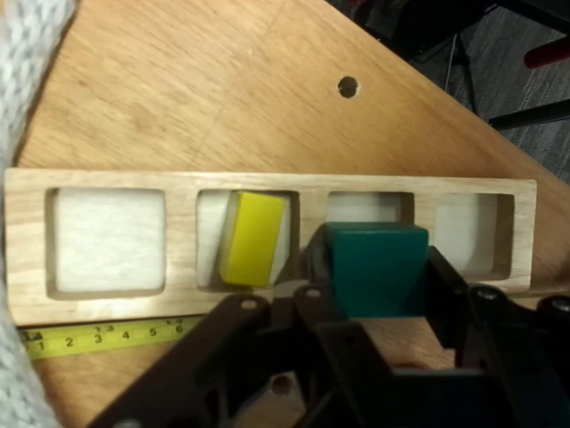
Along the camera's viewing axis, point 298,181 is 7 inches out.
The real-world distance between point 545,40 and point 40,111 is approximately 57 inches.
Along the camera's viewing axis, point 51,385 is 6 inches out.
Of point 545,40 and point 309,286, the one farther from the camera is point 545,40.
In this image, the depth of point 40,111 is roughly 6 inches.
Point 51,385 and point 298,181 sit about 5 inches from each other.
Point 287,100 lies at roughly 7 inches from the camera.
